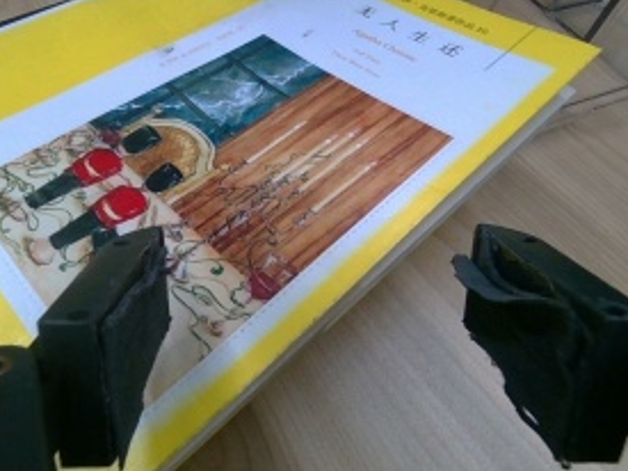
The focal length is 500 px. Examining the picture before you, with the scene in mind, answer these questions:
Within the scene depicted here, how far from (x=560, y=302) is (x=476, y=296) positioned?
0.02 metres

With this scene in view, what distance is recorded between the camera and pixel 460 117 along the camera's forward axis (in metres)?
0.16

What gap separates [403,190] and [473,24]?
86mm

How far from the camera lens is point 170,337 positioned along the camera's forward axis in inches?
3.69

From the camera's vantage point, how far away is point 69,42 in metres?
0.16

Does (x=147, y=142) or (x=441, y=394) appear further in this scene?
(x=441, y=394)

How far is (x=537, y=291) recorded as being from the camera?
8.1cm

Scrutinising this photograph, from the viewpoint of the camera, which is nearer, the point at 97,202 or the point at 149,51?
the point at 97,202

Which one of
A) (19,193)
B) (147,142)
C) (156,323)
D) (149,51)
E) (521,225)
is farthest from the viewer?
(521,225)

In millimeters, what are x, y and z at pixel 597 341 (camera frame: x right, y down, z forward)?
(37, 14, 68)

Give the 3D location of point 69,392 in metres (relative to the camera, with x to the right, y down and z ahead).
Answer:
(-0.032, 0.021, 0.063)

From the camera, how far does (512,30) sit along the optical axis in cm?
18.2

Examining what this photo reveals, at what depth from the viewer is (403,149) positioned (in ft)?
0.49

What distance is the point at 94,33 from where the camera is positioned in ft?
0.55

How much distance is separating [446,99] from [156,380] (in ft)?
0.40

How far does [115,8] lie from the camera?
6.91 inches
